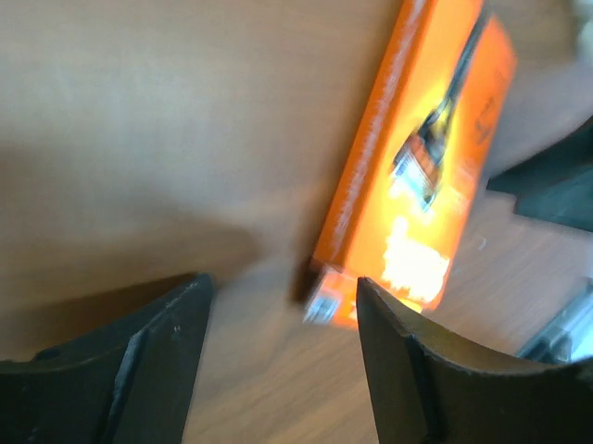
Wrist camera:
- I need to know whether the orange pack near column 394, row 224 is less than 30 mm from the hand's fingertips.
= no
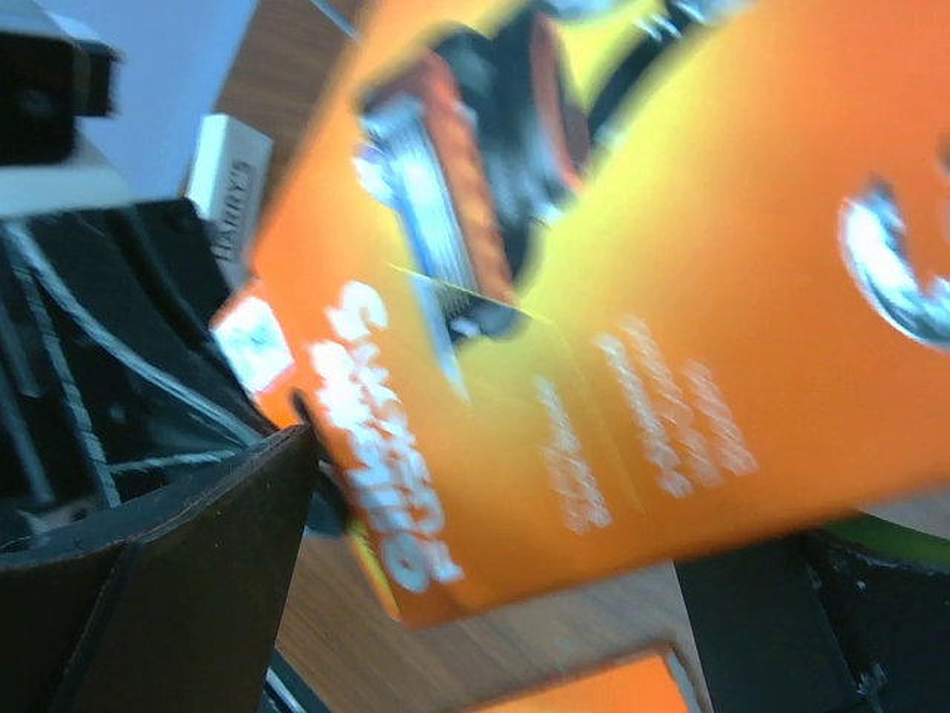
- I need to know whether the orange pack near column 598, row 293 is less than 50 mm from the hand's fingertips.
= no
